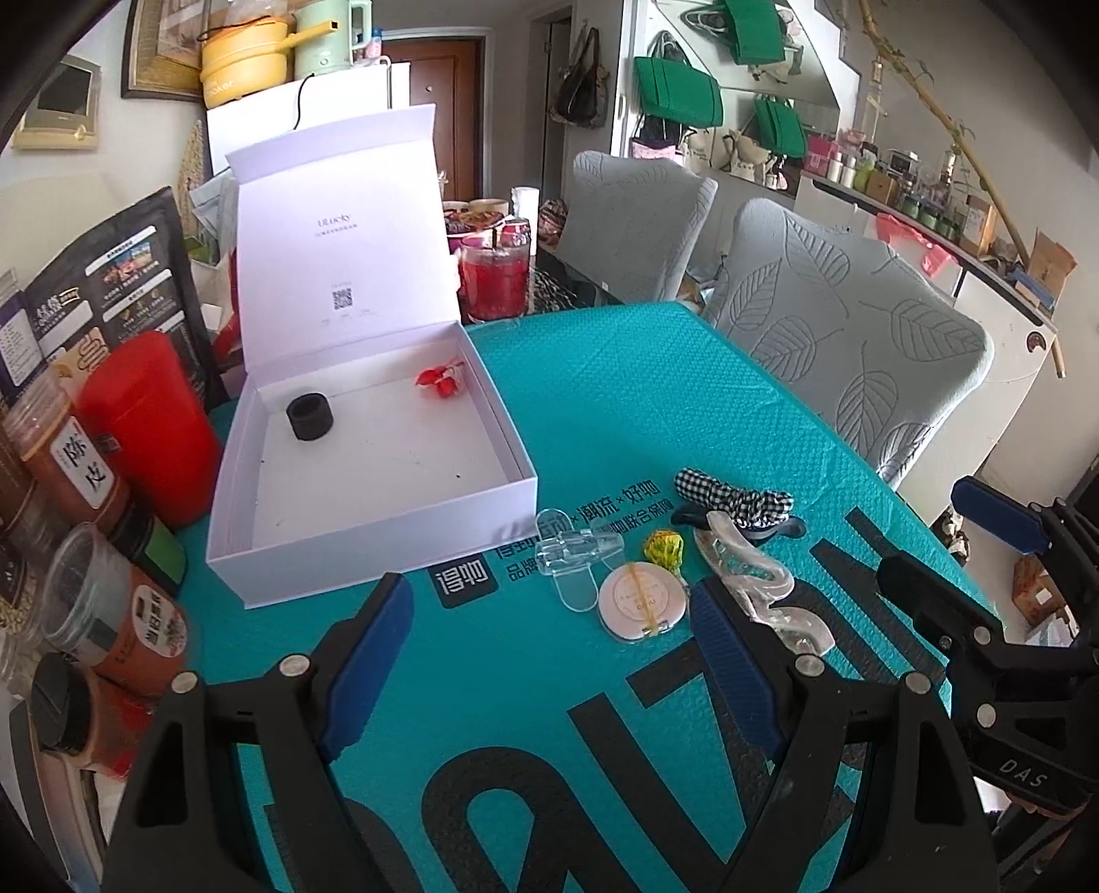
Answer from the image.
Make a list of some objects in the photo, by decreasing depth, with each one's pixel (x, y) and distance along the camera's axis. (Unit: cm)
- gray covered chair: [632, 228], 78.8 cm
- gray covered chair: [880, 354], 41.7 cm
- white cardboard box: [369, 437], 34.4 cm
- black cylindrical ring: [310, 416], 32.4 cm
- yellow wrapped candy: [663, 548], 25.8 cm
- checkered hair clip: [748, 509], 25.7 cm
- clear plastic hair clip: [564, 554], 25.4 cm
- round pink compact: [637, 601], 24.2 cm
- clear plastic hair clip: [756, 580], 22.8 cm

